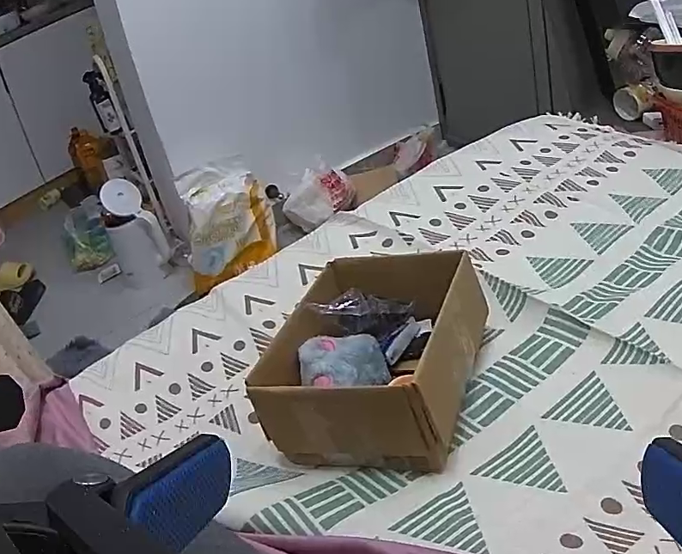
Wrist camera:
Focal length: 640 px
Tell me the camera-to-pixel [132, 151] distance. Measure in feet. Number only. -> 6
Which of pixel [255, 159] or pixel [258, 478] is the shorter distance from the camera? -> pixel [258, 478]
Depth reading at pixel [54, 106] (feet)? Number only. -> 8
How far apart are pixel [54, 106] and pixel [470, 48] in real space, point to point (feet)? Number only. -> 6
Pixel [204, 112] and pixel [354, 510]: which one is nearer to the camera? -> pixel [354, 510]
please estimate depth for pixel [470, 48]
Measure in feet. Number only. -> 6
